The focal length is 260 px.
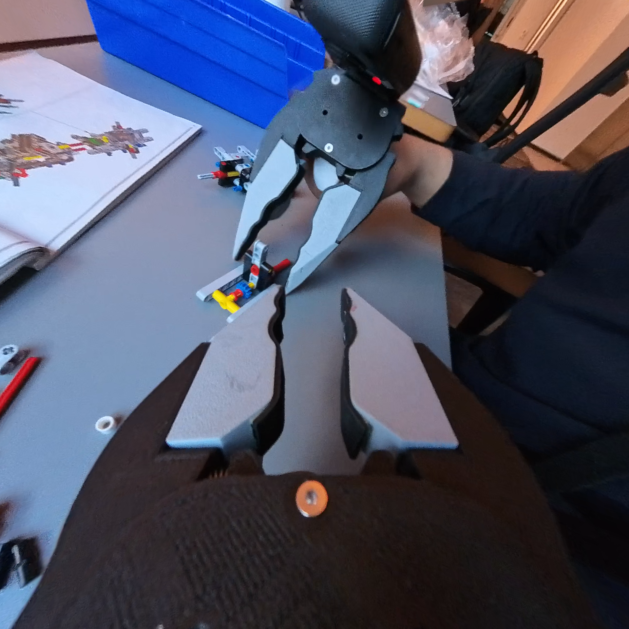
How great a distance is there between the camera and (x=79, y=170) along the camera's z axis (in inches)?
9.23

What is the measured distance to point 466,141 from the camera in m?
0.848

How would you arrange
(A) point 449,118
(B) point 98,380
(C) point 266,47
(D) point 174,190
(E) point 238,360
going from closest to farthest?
1. (E) point 238,360
2. (B) point 98,380
3. (D) point 174,190
4. (C) point 266,47
5. (A) point 449,118

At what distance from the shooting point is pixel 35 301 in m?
0.168

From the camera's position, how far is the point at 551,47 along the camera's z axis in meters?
4.406

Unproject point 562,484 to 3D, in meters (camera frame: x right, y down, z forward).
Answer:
(0.166, 0.114, 0.177)

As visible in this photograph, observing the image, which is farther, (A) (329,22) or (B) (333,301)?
(B) (333,301)

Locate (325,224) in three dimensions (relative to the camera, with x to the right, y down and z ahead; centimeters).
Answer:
(0.9, -7.0, 20.6)

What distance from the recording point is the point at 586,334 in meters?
0.190

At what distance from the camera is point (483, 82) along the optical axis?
2.723ft

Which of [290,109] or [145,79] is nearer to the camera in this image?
[290,109]

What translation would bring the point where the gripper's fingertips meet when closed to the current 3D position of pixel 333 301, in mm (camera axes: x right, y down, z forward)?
(19, 3, 99)

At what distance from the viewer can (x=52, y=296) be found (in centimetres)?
17.3

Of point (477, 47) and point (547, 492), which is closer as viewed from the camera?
point (547, 492)

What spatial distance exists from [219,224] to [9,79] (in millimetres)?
268

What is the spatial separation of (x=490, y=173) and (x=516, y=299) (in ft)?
0.773

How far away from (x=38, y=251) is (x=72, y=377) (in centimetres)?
9.5

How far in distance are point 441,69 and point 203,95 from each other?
25.61 inches

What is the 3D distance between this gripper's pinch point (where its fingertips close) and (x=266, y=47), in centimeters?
35.3

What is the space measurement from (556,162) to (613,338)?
659.7 centimetres

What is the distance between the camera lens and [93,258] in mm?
198

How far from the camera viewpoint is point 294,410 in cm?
18.2

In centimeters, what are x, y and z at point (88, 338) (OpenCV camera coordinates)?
(-14.2, 1.5, 16.7)

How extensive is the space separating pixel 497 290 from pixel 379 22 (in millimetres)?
415

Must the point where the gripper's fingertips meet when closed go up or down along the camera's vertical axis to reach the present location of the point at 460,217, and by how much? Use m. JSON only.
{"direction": "up", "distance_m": 0.094}

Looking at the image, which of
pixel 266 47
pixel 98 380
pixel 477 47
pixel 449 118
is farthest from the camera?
pixel 477 47

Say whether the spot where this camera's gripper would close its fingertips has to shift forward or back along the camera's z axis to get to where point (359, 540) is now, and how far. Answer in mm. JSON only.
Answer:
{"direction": "back", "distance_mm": 108}
